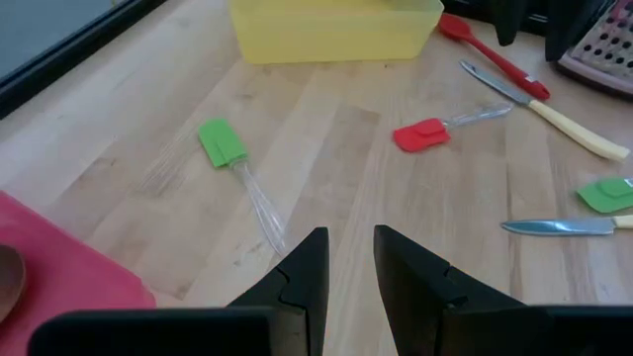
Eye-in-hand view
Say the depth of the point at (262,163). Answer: 12.1 inches.
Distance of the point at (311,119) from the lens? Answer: 13.7 inches.
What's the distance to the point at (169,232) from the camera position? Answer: 10.2 inches.
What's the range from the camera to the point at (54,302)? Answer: 8.6 inches.
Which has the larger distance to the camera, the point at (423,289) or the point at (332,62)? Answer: The point at (332,62).
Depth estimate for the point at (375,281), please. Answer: 9.8 inches.
